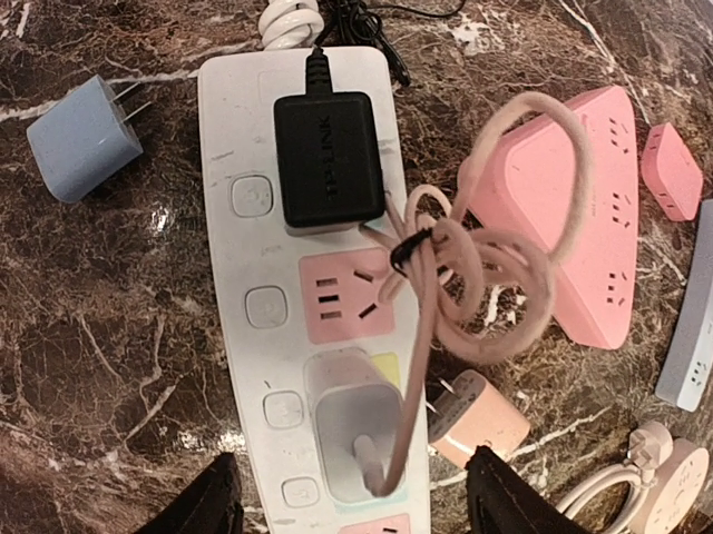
> If the aim is to nudge the white socket strip at (256, 256) so it ends up nearer the pink power strip at (524, 191), should the gripper contact the white socket strip at (256, 256) on its right or left side from the camera's perspective?
left
> If you covered the right half of this photo with your hand, would most of the pink power strip at (524, 191) still be visible?
no
